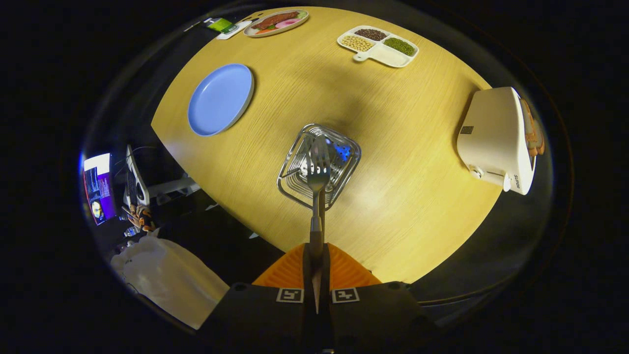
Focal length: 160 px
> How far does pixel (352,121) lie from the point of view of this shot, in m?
0.254 metres
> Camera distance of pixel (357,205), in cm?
28.9 centimetres
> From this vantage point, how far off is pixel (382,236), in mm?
297 millimetres
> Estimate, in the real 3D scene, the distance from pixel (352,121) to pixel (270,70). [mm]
224 millimetres
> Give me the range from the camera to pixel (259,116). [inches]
10.9 inches
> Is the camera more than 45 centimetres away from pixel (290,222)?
no
